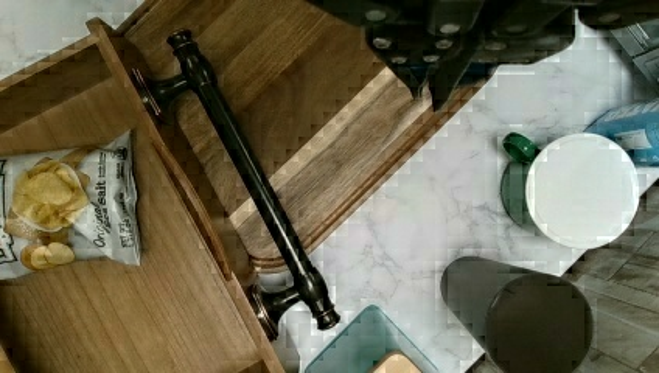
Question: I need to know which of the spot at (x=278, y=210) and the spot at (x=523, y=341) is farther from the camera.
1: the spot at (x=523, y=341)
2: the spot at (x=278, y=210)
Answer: 2: the spot at (x=278, y=210)

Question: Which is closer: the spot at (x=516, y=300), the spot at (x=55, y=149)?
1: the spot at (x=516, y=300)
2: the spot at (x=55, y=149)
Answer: 1: the spot at (x=516, y=300)

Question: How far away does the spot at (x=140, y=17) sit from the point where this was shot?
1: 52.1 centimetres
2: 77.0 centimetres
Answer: 1: 52.1 centimetres

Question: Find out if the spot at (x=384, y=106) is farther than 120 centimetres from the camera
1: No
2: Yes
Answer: 1: No

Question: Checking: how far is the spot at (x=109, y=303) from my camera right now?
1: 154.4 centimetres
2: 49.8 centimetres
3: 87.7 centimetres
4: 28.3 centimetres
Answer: 2: 49.8 centimetres

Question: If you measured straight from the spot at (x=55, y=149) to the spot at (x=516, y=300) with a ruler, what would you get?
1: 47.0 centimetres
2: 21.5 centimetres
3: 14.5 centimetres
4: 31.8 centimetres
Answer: 1: 47.0 centimetres

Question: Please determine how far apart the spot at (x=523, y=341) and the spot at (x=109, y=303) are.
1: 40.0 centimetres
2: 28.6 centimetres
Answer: 1: 40.0 centimetres

